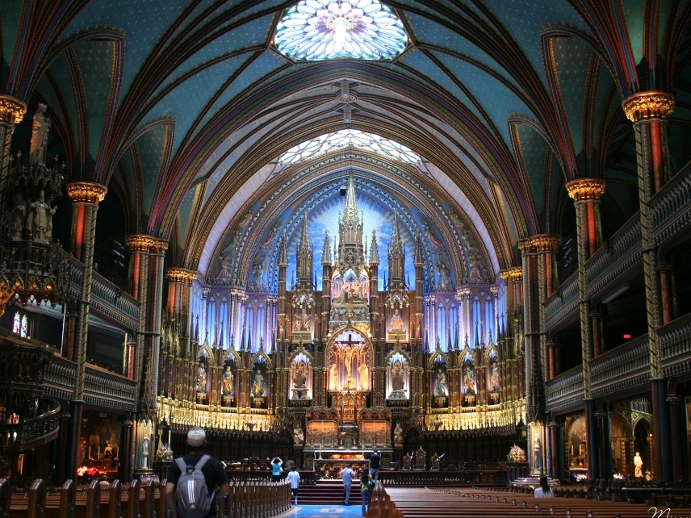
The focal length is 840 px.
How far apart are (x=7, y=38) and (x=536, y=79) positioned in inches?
547

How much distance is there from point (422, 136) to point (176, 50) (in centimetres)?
1306

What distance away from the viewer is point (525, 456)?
30.5 metres

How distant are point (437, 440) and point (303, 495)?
974cm

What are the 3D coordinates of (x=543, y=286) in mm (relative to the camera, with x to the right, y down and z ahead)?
(6748, 921, 28418)

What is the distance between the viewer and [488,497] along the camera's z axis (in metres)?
14.5

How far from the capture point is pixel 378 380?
3703 centimetres

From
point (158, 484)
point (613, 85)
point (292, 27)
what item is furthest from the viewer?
point (292, 27)

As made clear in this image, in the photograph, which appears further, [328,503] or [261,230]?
[261,230]

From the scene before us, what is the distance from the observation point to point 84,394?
23.0m

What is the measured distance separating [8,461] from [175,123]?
38.6ft

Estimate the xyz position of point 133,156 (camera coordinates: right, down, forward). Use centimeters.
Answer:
(-718, -349, 2860)

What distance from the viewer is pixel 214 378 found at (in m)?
35.9

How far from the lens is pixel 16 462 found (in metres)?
25.0

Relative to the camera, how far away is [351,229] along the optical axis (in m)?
38.9

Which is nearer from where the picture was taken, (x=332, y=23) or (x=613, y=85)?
(x=613, y=85)

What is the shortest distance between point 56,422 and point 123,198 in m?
11.5

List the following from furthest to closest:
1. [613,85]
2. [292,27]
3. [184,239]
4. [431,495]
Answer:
[184,239], [292,27], [613,85], [431,495]

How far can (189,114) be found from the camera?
2837cm

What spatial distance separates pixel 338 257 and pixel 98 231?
10.8m

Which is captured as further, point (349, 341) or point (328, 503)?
point (349, 341)

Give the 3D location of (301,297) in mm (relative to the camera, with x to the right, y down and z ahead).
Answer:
(-2021, 1764, 38644)

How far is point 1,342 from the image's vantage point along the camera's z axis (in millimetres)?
17029
